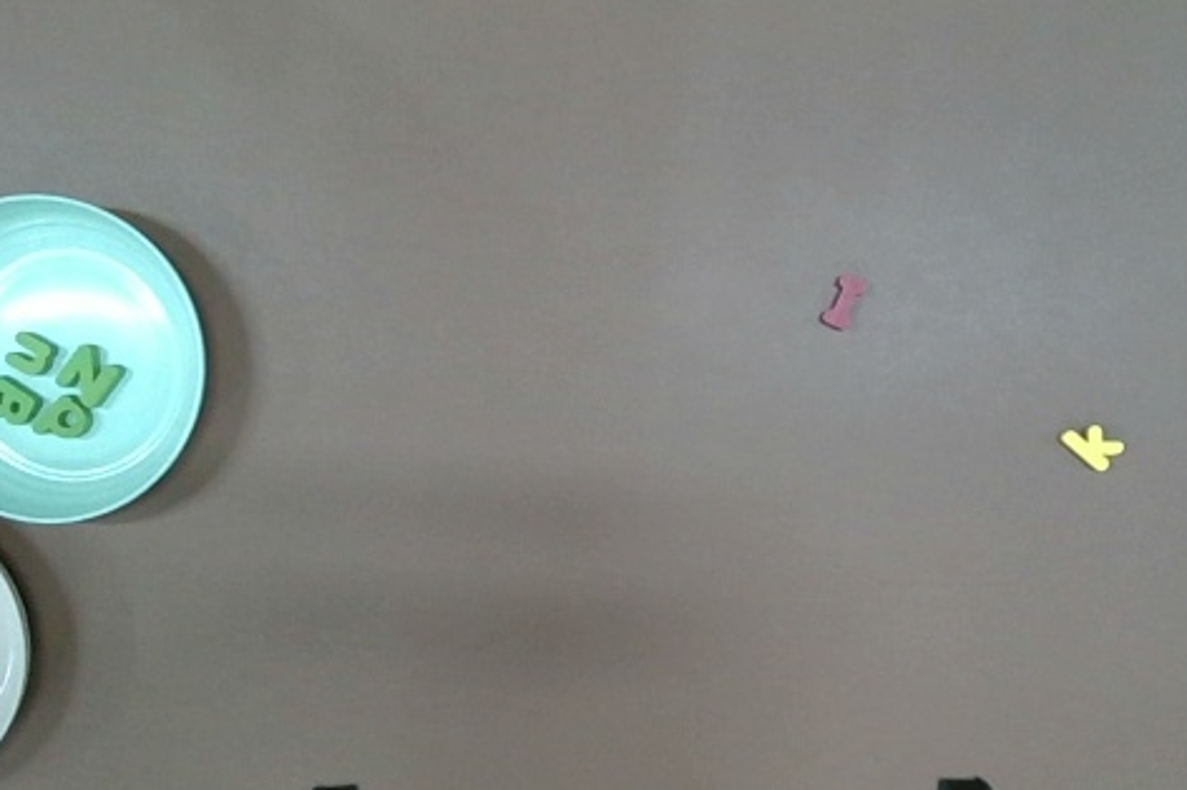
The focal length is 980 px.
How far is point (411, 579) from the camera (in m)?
0.616
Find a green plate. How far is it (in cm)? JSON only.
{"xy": [54, 333], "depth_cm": 60.2}
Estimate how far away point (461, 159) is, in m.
0.597
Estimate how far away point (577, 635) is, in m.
0.616
